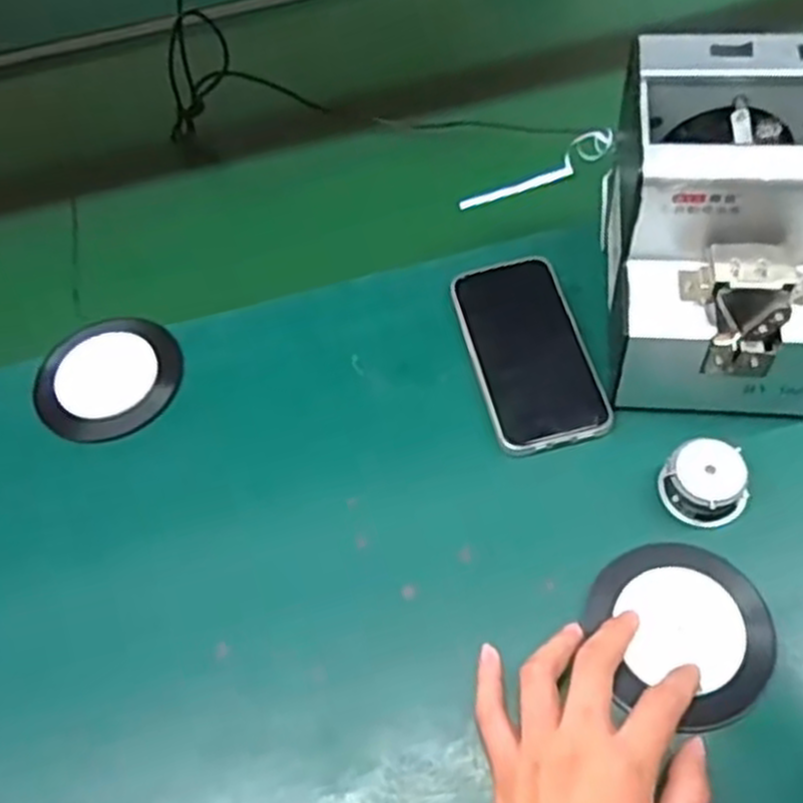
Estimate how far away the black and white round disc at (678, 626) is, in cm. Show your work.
Edge pixels: (583, 630), (776, 631)
Real size ≈ 10.6 cm
Size in the image = √((776 − 583)² + (631 − 630)²) = 193 px
Focal length ≈ 800 px
Distance = focal length × real size ÷ size in the image = 800 × 10.6 ÷ 193 = 43.9 cm
